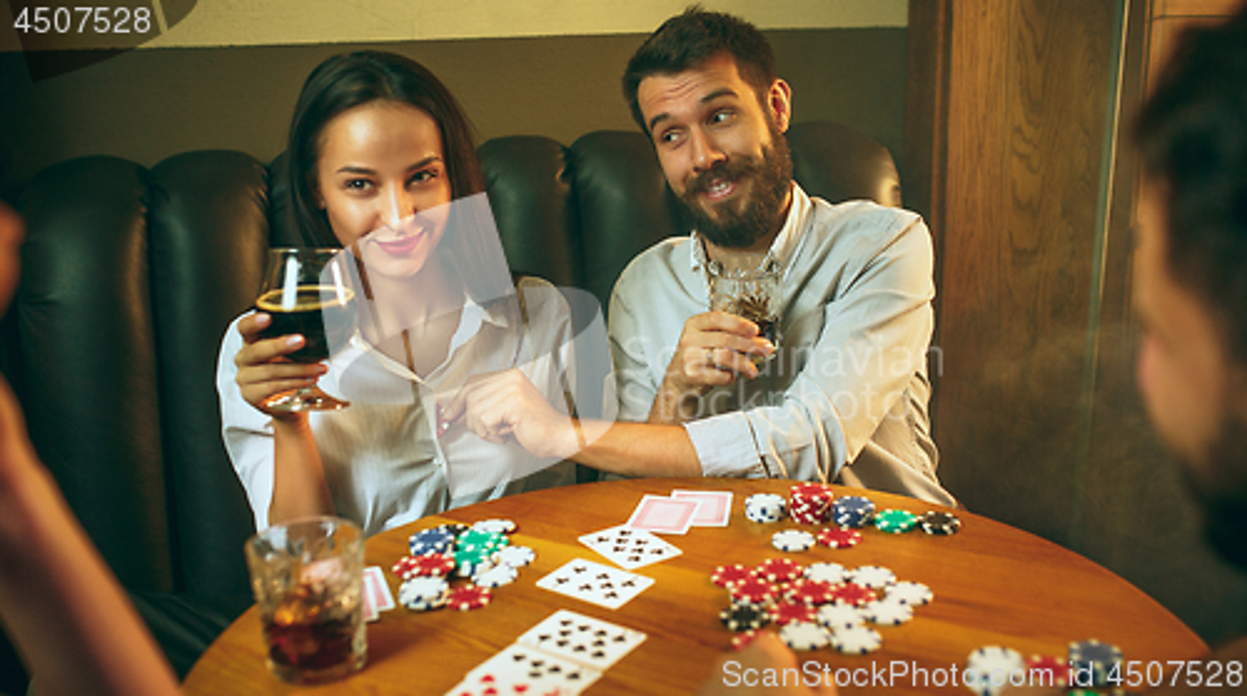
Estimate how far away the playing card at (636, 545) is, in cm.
96.8
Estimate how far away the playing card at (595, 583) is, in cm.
87.1
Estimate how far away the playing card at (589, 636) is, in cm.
75.4
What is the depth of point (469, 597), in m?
0.83
